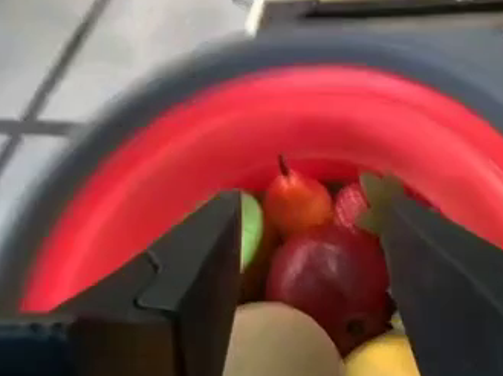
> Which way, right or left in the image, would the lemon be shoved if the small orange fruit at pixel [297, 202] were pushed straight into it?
right
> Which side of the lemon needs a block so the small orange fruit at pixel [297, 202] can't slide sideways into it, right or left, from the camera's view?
left
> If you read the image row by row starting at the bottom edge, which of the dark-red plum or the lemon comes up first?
the lemon
